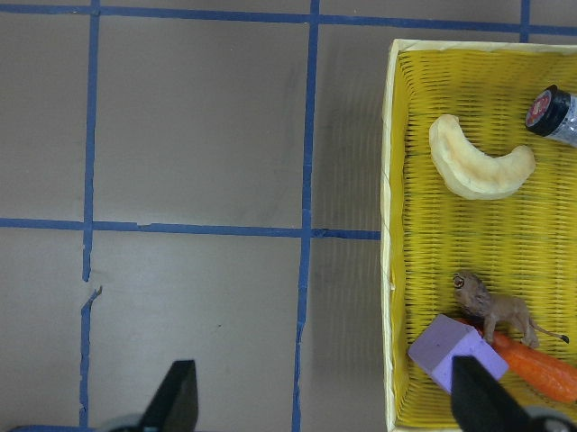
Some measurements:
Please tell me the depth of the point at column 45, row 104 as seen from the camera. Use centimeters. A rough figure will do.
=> 45
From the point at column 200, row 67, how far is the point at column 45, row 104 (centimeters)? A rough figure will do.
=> 17
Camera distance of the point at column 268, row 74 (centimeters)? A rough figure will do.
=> 45
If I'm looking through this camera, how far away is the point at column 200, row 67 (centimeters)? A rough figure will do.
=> 45
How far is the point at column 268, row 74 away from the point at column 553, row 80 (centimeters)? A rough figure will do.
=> 29
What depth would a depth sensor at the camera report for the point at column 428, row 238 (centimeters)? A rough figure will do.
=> 45
